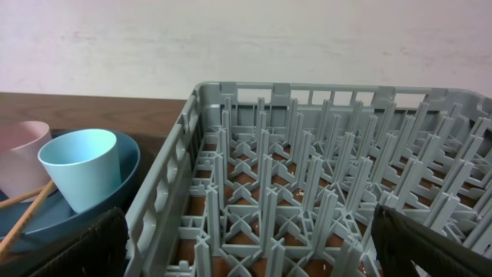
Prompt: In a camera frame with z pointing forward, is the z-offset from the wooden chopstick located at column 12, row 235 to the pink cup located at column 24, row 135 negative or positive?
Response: Positive

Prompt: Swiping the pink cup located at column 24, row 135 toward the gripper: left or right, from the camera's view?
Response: Right

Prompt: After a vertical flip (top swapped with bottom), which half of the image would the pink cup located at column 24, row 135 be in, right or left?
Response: Left

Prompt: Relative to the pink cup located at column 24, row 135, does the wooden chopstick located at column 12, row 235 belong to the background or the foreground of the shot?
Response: The foreground

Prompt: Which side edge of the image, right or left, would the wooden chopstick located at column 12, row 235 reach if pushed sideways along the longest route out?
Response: Right

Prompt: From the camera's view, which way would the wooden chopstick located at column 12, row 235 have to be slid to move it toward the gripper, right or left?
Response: Right

